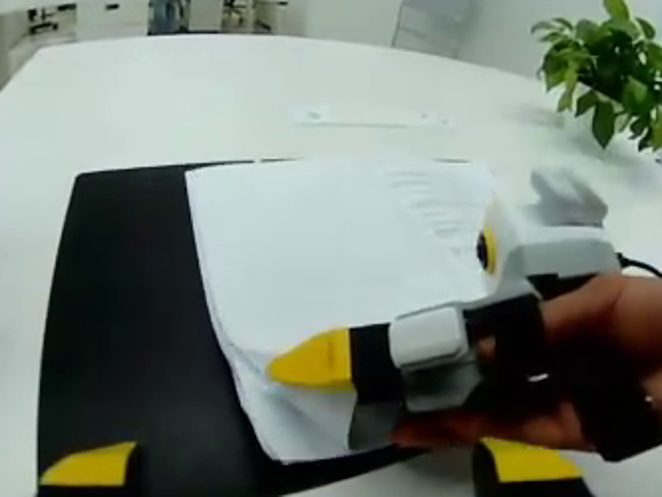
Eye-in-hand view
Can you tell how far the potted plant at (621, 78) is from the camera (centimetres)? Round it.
68 centimetres
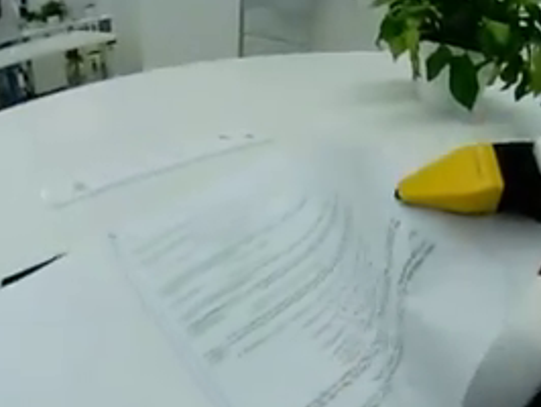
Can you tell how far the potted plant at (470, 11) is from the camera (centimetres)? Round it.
67 centimetres
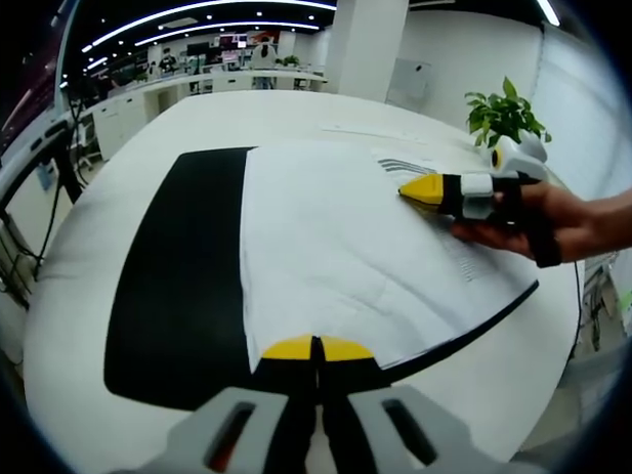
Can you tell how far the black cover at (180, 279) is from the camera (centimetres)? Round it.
13 centimetres
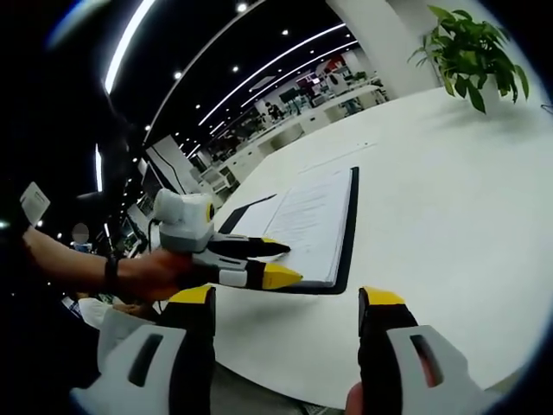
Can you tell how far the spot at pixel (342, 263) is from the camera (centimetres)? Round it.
23 centimetres
